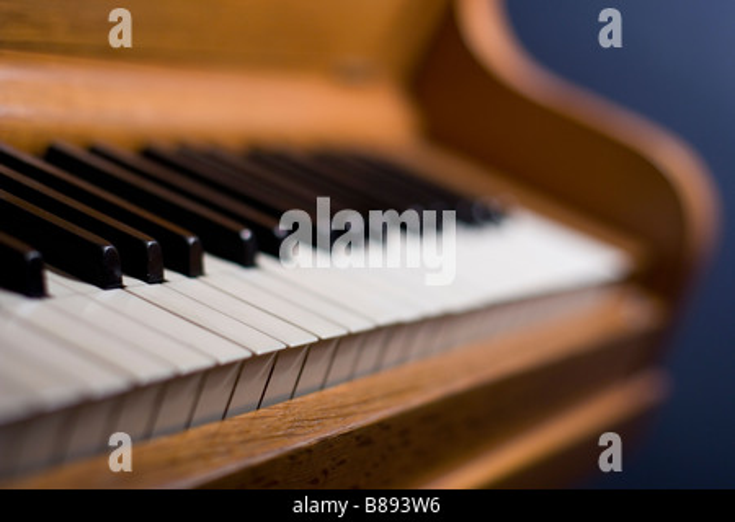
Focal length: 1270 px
Operator: From the camera's viewpoint, is the black piano key at [160, 201] closer in than the white piano key at [134, 333]?
(A) Yes (B) No
Robot: B
Operator: Please determine whether the spot at pixel [381, 415] is closer to the camera than the spot at pixel [128, 426].
(A) Yes (B) No
Robot: B
Operator: distance from the black piano key at [160, 201] to the white piano key at [134, 333]?
(A) 3 inches (B) 2 inches
Robot: A
Operator: What's the straight distance from the spot at pixel [116, 59] over to the spot at pixel [381, 415]?
(A) 14 inches (B) 7 inches (C) 31 inches
Robot: B
Operator: How far back from the lens is the spot at pixel [116, 59]?
(A) 4 inches (B) 9 inches (C) 17 inches
Robot: C
Operator: Give the 3D distance separating the spot at pixel [422, 395] and the spot at pixel [128, 426].
(A) 8 inches (B) 4 inches
Robot: B
Operator: Tell me the distance from the viewpoint to the spot at pixel [422, 395].
(A) 15 inches (B) 28 inches
Robot: A
